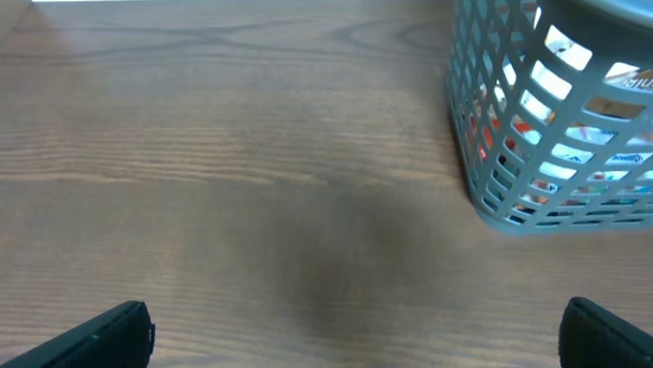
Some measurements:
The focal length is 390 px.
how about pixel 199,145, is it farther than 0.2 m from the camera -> yes
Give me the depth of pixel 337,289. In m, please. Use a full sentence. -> The estimated depth of pixel 337,289 from the camera is 0.366 m.
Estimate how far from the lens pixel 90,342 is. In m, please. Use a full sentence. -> The depth of pixel 90,342 is 0.074 m.
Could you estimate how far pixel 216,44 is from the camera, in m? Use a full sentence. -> Along the camera's viewing axis, pixel 216,44 is 0.569 m out.
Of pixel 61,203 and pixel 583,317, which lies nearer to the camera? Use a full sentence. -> From the camera's viewpoint, the closer of pixel 61,203 and pixel 583,317 is pixel 583,317.
